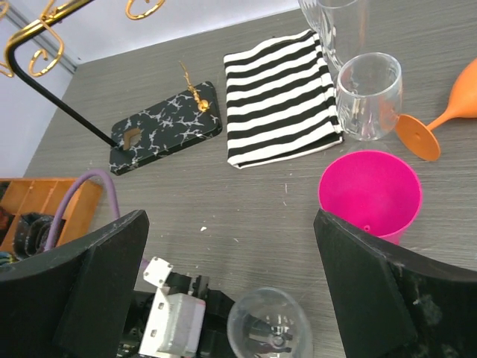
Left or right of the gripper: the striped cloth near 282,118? right
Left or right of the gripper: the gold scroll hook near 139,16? left
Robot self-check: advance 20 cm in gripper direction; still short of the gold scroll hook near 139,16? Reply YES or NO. YES
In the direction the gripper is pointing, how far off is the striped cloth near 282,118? 33.7 cm
